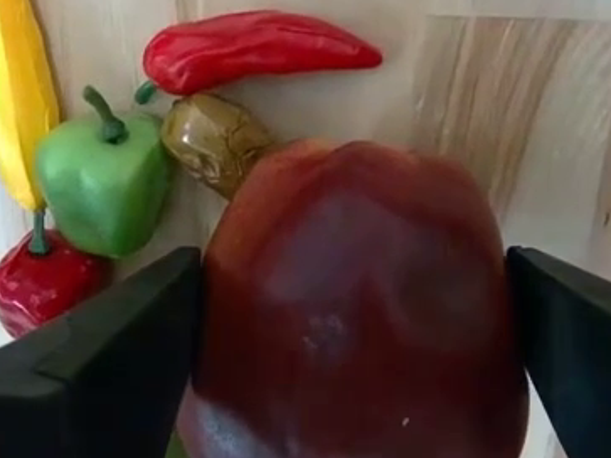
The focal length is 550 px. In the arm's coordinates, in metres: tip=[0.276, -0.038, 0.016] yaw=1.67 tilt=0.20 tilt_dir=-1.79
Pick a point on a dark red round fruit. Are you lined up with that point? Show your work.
Dark red round fruit: pixel (350, 305)
Where the gripper would land: (356, 268)
Error right in the picture: about 0.000 m
Error up in the picture: about 0.004 m
Picture right, in the arm's axes = (cos(yaw), sin(yaw)) = (cos(1.67), sin(1.67)) = (-0.099, 0.995)
Picture up, in the arm's axes = (-sin(yaw), cos(yaw)) = (-0.995, -0.099)
Move = error right * picture right + error up * picture up = 0.000 * (-0.099, 0.995) + 0.004 * (-0.995, -0.099) = (-0.004, 0.000) m
New position = tip + move = (0.276, -0.038) + (-0.004, 0.000) = (0.272, -0.038) m
Distance to move = sqrt((-0.004)^2 + 0.000^2) = 0.004 m
Lined up (within 0.02 m)? 0.004 < 0.02, so yes
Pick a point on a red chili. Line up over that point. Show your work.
Red chili: pixel (251, 47)
Where the gripper would land: (356, 268)
Error right in the picture: about -0.026 m
Error up in the picture: about 0.042 m
Picture right, in the arm's axes = (cos(yaw), sin(yaw)) = (cos(1.67), sin(1.67)) = (-0.099, 0.995)
Picture up, in the arm's axes = (-sin(yaw), cos(yaw)) = (-0.995, -0.099)
Move = error right * picture right + error up * picture up = -0.026 * (-0.099, 0.995) + 0.042 * (-0.995, -0.099) = (-0.039, -0.030) m
New position = tip + move = (0.276, -0.038) + (-0.039, -0.030) = (0.237, -0.068) m
Distance to move = sqrt((-0.039)^2 + (-0.030)^2) = 0.049 m
Lined up before moving (within 0.02 m)? 0.049 >= 0.02, so no
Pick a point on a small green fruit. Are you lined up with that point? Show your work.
Small green fruit: pixel (100, 186)
Where the gripper would land: (356, 268)
Error right in the picture: about -0.058 m
Error up in the picture: about 0.013 m
Picture right, in the arm's axes = (cos(yaw), sin(yaw)) = (cos(1.67), sin(1.67)) = (-0.099, 0.995)
Picture up, in the arm's axes = (-sin(yaw), cos(yaw)) = (-0.995, -0.099)
Move = error right * picture right + error up * picture up = -0.058 * (-0.099, 0.995) + 0.013 * (-0.995, -0.099) = (-0.007, -0.059) m
New position = tip + move = (0.276, -0.038) + (-0.007, -0.059) = (0.269, -0.097) m
Distance to move = sqrt((-0.007)^2 + (-0.059)^2) = 0.059 m
Lined up (within 0.02 m)? 0.059 >= 0.02, so no
